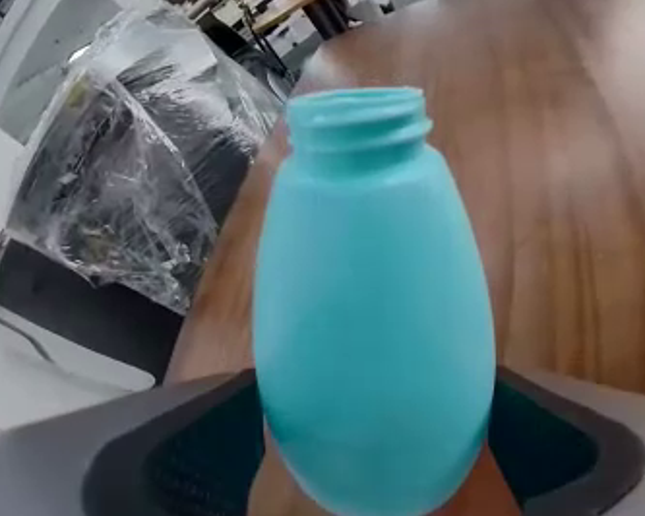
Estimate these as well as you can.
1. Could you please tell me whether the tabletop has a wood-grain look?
Yes, it does.
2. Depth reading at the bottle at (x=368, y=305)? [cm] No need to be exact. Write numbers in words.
Six centimetres.
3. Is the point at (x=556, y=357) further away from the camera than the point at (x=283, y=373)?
Yes.
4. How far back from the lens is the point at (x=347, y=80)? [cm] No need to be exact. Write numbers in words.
Thirty-nine centimetres.
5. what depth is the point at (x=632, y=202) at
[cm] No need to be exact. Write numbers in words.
Twelve centimetres.
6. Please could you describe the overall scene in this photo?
A turquoise bottle with an open, threaded neck is in the foreground, between the dark-rimmed fingers of a gripper. Behind it is a brown wood-grain tabletop, and to the left is something dark wrapped in clear, crinkled plastic. More clutter is partly visible in the background at the top.
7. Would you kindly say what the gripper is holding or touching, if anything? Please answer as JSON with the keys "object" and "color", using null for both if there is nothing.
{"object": "bottle", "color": "turquoise"}
